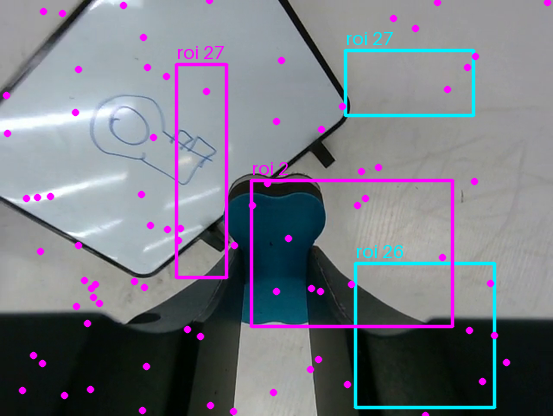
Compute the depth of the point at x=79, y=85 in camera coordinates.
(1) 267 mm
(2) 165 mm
(1)
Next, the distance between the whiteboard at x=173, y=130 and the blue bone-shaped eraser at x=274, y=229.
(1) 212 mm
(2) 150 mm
(1)
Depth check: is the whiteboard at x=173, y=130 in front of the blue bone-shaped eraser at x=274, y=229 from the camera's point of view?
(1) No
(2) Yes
(1)
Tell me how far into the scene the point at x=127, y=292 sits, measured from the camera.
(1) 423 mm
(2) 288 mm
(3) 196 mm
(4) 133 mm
(1)
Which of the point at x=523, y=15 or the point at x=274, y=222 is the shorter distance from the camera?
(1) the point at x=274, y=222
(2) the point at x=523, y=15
(1)
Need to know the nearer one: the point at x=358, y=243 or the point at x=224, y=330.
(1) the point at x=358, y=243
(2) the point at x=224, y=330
(2)
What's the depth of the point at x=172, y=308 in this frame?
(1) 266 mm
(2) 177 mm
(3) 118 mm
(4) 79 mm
(4)
